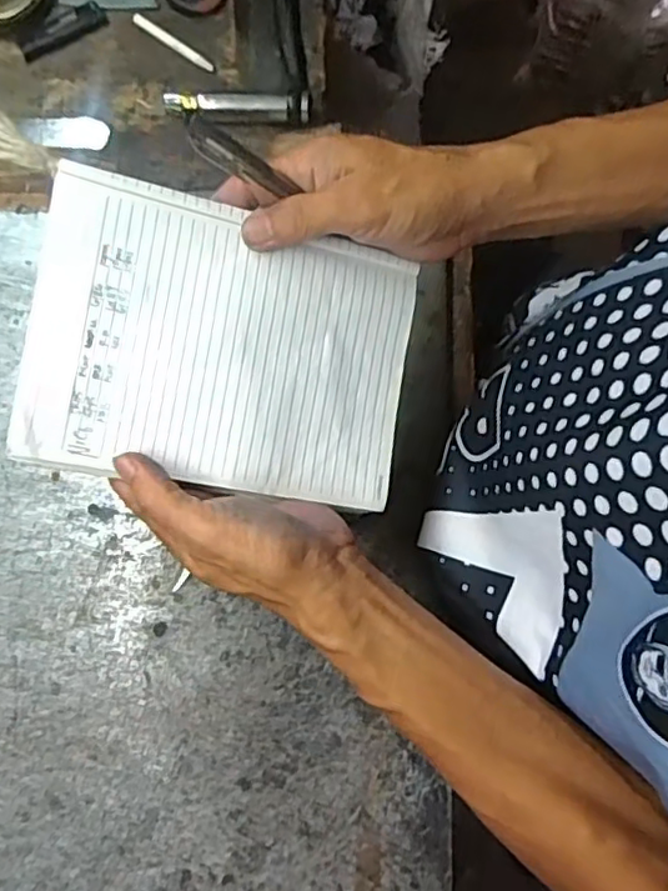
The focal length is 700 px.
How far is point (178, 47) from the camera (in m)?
0.614
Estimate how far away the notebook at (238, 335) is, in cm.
36.7
